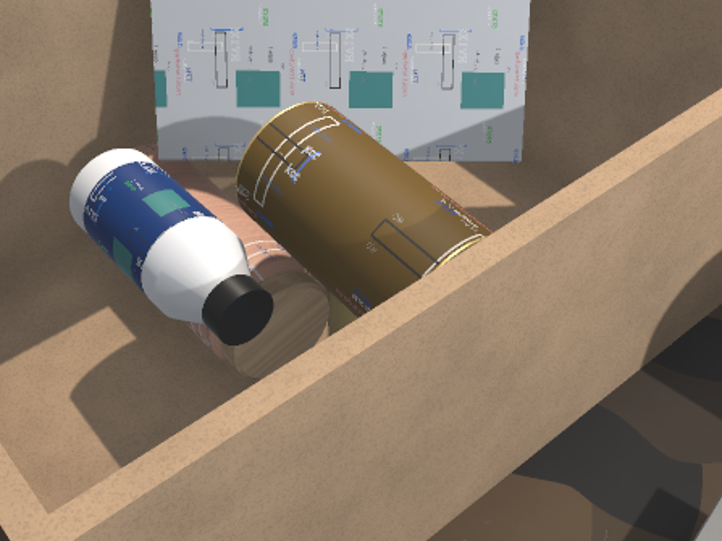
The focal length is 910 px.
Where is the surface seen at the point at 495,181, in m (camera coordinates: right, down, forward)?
(0.088, -0.058, 0.597)

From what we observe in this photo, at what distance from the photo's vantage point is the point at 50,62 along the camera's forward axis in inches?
19.10

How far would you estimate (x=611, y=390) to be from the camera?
0.48 meters

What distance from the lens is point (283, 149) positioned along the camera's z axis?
40.2 cm

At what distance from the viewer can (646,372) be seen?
490 mm

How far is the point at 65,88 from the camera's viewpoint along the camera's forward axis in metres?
0.50

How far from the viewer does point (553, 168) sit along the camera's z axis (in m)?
0.59

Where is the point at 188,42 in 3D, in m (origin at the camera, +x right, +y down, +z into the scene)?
(-0.090, -0.119, 0.476)

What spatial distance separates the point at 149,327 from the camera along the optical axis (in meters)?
0.51

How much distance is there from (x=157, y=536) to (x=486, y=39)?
0.32 m

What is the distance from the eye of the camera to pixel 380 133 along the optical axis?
1.610ft

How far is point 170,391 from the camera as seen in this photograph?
48.1 centimetres

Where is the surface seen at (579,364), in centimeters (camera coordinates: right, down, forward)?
(10.2, 4.4, 42.3)
